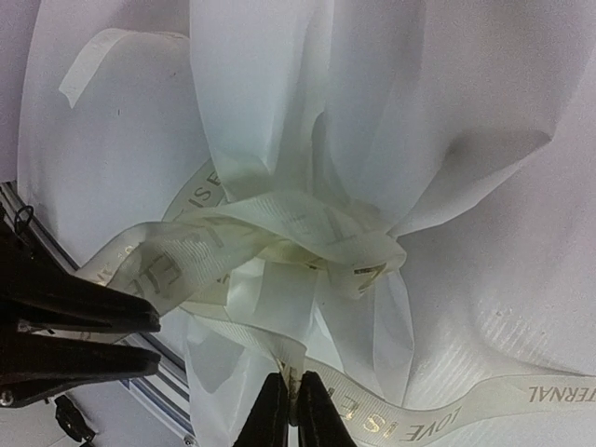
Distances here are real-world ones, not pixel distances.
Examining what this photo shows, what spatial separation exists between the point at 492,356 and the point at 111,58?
1.096 feet

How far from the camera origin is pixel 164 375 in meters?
0.244

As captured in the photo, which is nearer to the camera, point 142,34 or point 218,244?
point 218,244

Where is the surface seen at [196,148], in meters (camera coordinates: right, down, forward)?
(-0.058, -0.046, 0.188)

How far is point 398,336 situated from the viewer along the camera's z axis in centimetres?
15.2

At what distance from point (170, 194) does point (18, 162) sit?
0.385 m

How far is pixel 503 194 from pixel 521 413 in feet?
0.413

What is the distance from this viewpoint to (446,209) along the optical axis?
0.419ft

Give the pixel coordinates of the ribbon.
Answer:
(279, 219)

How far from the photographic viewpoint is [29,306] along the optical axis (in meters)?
0.067

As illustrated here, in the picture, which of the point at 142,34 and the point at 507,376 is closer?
the point at 507,376

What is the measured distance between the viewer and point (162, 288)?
9.6 cm

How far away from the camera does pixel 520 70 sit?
0.338 feet

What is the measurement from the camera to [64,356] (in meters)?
0.065

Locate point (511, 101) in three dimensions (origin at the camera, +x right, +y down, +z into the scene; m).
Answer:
(0.095, -0.053, 0.109)

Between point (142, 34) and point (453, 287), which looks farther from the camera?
point (142, 34)

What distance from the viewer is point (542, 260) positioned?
11.3 cm

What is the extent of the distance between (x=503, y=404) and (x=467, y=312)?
6.5 cm
